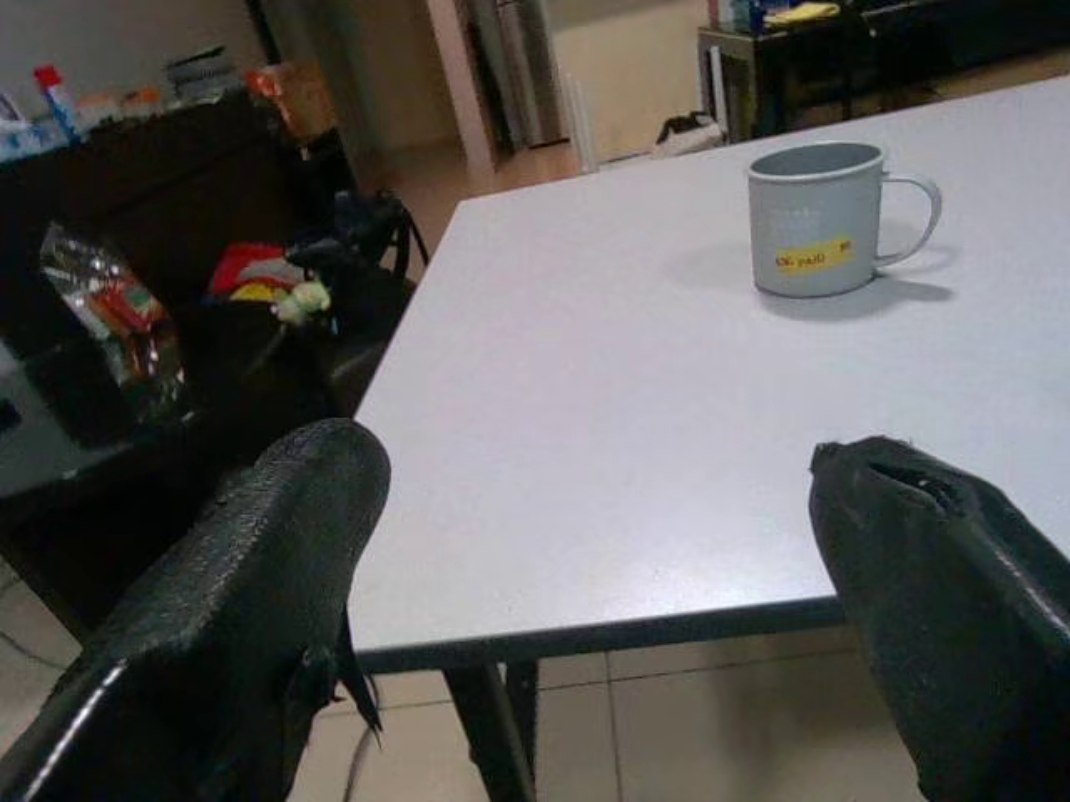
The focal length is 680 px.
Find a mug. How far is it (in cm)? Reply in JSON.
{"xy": [820, 218], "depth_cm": 39.4}
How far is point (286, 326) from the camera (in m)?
1.257
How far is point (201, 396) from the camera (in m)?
1.092
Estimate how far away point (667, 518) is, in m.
0.286
